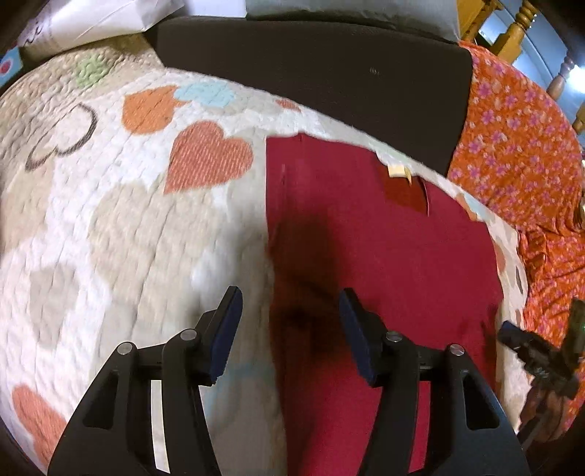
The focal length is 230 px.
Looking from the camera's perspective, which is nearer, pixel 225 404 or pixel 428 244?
pixel 225 404

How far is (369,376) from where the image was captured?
66mm

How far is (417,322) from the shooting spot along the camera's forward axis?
0.18 m

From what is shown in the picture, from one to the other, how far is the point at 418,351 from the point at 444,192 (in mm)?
331

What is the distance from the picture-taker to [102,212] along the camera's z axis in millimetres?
143

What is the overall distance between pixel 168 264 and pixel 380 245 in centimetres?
17.9

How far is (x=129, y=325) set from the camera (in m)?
0.12

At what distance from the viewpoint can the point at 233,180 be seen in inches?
7.85

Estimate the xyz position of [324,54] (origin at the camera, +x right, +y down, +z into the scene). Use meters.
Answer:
(0.051, -0.263, 0.237)

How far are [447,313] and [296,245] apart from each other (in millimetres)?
181

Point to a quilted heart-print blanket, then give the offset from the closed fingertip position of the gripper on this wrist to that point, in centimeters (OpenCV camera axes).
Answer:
(109, 219), offset (-14.7, -5.3, 1.3)

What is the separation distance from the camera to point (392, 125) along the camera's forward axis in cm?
32.0

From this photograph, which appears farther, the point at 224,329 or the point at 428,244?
the point at 428,244

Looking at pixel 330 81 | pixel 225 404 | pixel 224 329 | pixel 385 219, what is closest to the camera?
pixel 224 329

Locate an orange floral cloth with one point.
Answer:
(519,139)

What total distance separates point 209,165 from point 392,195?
0.21 meters

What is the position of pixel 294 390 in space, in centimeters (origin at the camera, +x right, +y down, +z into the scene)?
(0.4, 10.3, 13.4)

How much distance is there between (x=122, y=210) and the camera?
150 millimetres

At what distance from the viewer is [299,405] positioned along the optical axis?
129mm
